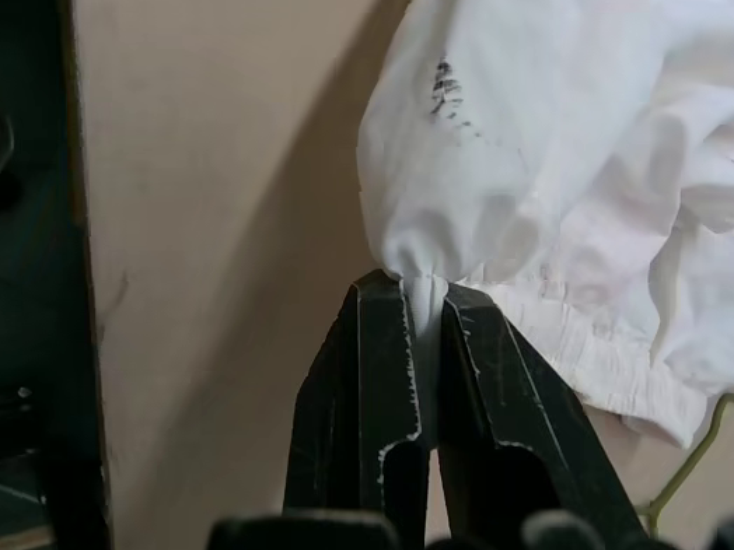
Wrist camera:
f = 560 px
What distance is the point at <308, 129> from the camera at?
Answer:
13.1 cm
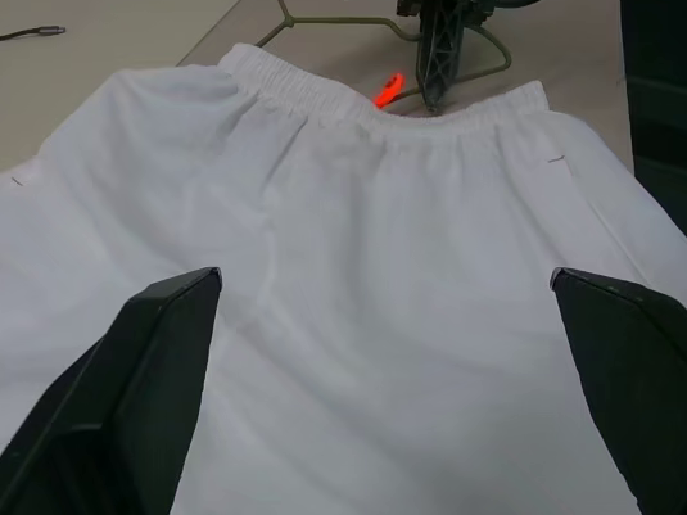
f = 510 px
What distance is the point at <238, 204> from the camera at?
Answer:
31.9 cm
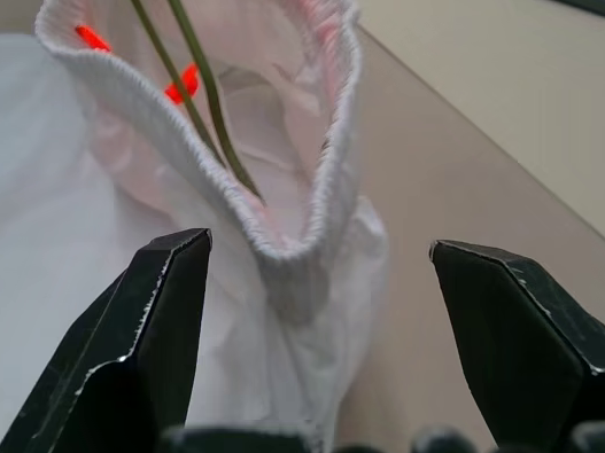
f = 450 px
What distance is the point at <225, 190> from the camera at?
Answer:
9.6 cm
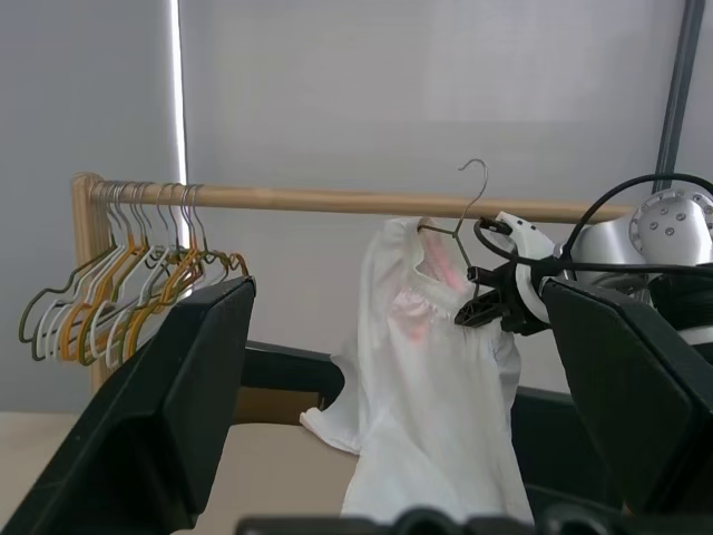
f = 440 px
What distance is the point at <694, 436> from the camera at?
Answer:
6.1 cm
